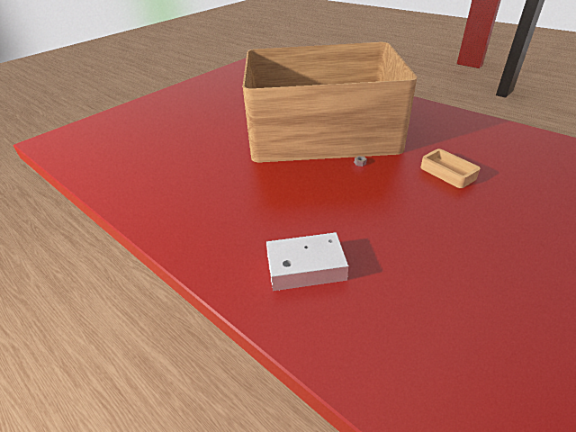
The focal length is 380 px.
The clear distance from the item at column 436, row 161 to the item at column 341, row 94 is 4.3 cm.
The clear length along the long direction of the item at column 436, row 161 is 6.2 cm.
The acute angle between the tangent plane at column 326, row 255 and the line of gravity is 90°.
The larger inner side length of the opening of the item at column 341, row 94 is 24.2 cm.
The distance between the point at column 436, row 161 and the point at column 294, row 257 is 30.2 cm.
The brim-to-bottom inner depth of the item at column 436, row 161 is 1.3 cm.
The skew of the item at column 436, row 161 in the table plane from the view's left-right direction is 54°.
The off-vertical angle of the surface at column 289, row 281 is 0°.
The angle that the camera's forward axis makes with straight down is 50°.
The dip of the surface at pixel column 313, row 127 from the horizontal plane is 90°.
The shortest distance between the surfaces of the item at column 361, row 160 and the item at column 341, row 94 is 1.1 cm.
